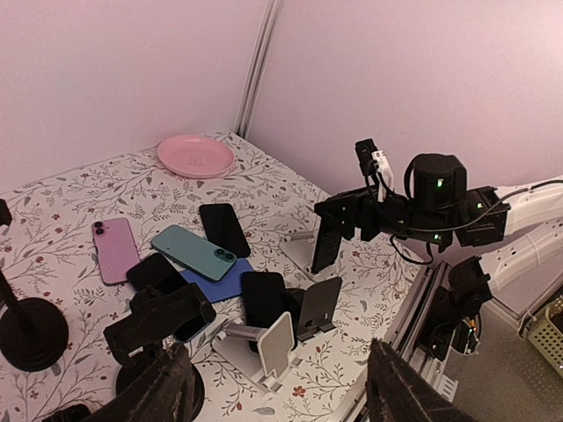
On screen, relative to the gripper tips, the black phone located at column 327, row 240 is higher.
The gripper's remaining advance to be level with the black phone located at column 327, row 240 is 0.373m.
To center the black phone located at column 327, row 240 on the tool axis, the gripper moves 0.083m to the right and 0.184m down.
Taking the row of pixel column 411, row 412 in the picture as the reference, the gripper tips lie above it.
